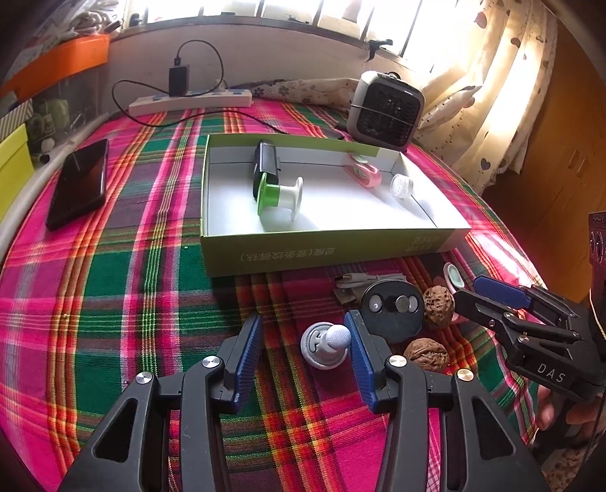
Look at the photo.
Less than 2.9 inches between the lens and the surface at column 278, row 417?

no

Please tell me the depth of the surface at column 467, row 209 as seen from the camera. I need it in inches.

12.1 inches

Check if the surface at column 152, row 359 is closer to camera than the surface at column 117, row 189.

yes

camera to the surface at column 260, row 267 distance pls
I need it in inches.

5.6 inches

